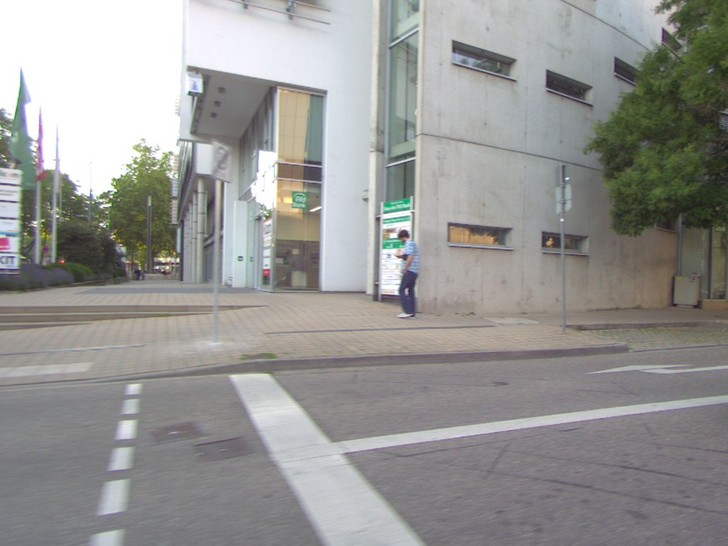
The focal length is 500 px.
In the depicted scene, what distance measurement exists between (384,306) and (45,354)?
282 inches

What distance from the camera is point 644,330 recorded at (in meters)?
12.0

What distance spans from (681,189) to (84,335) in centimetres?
1247

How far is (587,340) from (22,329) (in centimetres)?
1082

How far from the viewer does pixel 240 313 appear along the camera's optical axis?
442 inches

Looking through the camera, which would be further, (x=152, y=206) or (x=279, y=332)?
(x=152, y=206)

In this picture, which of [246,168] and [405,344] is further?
[246,168]

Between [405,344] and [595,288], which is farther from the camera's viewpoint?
[595,288]

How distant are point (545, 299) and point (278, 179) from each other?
369 inches

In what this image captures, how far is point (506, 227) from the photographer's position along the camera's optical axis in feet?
43.1

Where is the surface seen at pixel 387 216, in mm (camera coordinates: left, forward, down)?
(-647, 13129, -1423)

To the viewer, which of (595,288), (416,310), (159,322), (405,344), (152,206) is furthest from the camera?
(152,206)

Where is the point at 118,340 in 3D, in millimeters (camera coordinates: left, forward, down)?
(4225, 8863, 1112)

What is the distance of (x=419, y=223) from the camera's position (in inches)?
470

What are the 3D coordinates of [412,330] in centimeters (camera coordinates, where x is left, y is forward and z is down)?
(-100, 1005, 111)

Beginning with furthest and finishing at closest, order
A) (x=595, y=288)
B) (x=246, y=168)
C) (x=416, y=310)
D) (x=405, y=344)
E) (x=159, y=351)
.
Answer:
(x=246, y=168) > (x=595, y=288) > (x=416, y=310) > (x=405, y=344) > (x=159, y=351)

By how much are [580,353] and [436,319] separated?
3341 mm

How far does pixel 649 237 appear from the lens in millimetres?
17098

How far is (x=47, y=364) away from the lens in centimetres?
711

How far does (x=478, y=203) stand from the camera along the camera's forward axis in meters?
12.7

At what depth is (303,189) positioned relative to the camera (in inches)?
663

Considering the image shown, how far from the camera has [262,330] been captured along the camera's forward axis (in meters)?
9.33

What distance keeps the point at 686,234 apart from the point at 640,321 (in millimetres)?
9741
